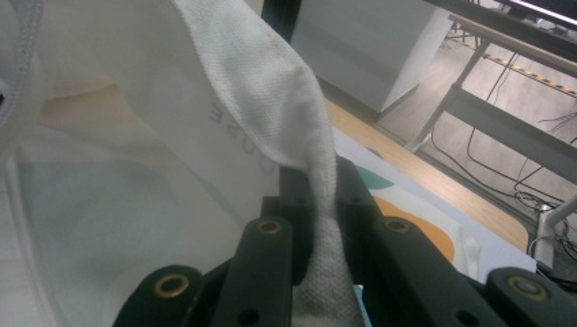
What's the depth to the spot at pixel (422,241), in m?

0.066 metres

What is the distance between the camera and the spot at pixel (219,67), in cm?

11.7 centimetres

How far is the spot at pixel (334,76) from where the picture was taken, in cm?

190.4 centimetres

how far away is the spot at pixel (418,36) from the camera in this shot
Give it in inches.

60.5 inches

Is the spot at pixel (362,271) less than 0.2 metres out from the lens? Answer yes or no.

Yes

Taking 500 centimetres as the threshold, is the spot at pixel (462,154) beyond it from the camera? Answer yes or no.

No

